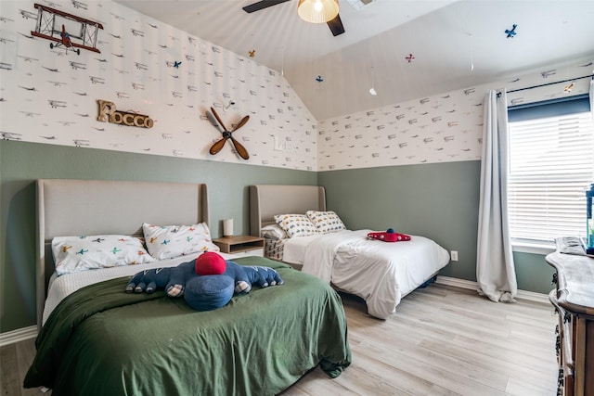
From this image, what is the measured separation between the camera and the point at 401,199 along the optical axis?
3877 millimetres

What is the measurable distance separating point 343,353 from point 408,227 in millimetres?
2412

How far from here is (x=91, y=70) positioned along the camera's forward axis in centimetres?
248

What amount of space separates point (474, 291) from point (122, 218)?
12.7ft

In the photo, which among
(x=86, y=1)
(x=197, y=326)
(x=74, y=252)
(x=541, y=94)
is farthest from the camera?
(x=541, y=94)

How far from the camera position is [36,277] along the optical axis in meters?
2.20

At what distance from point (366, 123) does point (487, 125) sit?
1571 mm

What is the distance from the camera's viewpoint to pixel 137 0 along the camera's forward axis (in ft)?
8.45

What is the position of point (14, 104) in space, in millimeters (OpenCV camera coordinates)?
(-2160, -716, 2139)

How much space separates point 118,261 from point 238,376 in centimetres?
145

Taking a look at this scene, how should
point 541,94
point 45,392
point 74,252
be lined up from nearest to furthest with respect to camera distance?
point 45,392 → point 74,252 → point 541,94

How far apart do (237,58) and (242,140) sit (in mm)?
1043

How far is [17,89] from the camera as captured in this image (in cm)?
215

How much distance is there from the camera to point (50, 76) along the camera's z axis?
229cm

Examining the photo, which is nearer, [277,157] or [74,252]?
[74,252]

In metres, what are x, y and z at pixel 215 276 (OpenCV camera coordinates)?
(-0.43, 0.42, 1.50)

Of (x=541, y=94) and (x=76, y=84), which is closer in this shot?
(x=76, y=84)

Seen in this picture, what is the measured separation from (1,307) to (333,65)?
4.06m

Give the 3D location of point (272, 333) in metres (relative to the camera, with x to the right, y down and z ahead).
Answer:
(-0.13, 0.73, 1.50)

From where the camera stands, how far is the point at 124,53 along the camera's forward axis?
2.67 meters

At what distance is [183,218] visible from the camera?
3.00 m

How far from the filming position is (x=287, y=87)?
4.31 meters

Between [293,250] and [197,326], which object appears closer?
[197,326]
